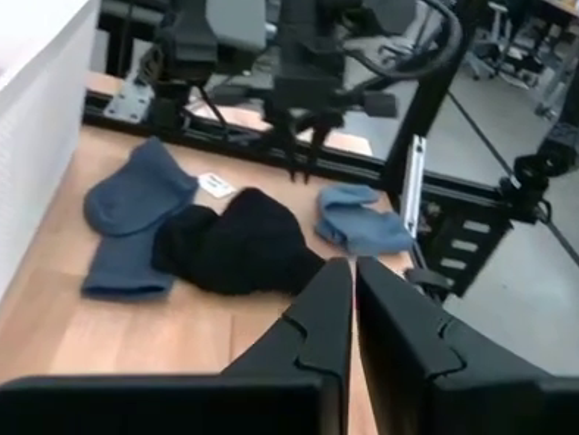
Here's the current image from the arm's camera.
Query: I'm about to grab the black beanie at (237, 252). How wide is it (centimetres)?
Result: 16.1 cm
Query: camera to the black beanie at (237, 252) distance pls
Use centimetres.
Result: 48.7 cm
